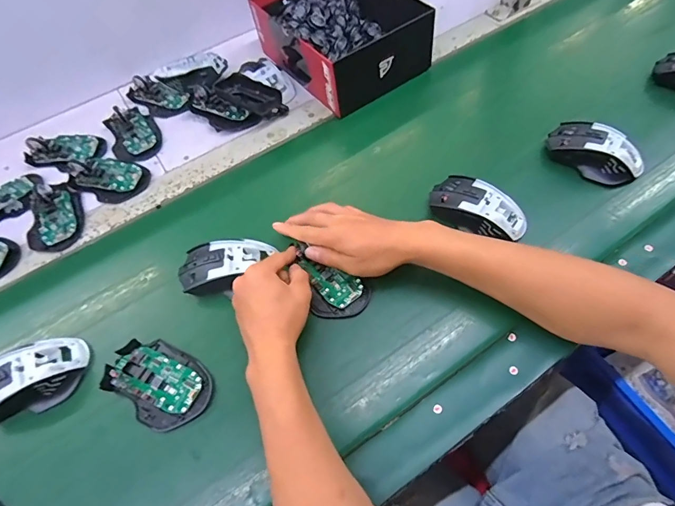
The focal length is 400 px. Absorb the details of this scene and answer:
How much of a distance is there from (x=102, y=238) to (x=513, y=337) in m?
0.519

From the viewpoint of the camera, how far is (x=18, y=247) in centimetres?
54.8

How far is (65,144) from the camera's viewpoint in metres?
0.632

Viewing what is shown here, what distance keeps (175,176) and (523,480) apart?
0.610 m

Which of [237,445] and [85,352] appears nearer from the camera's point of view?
[237,445]

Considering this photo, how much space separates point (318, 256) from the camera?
44.6 cm

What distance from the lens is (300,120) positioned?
0.614m

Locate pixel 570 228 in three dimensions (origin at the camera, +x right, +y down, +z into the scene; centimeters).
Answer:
(31.0, -3.2, 51.4)

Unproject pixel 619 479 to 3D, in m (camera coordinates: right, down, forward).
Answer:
(0.333, 0.269, 0.444)

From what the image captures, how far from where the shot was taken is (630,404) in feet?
2.586

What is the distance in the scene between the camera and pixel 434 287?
0.433m

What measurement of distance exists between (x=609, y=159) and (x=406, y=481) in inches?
17.06

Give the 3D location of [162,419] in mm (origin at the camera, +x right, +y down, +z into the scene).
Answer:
(-174, 167, 401)

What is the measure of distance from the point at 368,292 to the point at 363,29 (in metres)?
0.499

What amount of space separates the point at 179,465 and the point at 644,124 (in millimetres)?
735

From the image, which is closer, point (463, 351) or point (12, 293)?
point (463, 351)

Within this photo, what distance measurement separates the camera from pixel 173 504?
14.18 inches

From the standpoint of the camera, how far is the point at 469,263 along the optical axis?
1.283ft

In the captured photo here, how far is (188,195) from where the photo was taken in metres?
0.563

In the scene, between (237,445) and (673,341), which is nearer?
(673,341)

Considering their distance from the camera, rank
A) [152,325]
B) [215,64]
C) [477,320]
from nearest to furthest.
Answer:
[477,320] → [152,325] → [215,64]

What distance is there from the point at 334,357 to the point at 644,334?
28.1 cm

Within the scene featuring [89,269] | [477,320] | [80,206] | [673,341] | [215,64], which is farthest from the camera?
[215,64]
